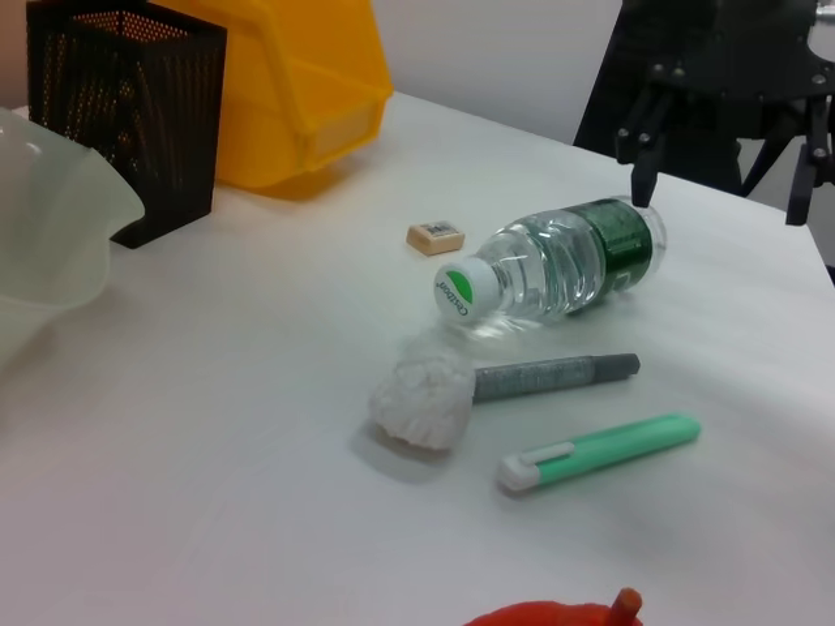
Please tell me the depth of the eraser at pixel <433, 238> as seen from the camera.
~496 mm
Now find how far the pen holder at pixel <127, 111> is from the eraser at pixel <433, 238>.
~192 mm
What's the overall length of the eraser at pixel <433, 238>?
~37 mm
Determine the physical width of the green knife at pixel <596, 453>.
~15 mm
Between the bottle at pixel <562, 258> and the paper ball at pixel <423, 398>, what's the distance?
~146 mm
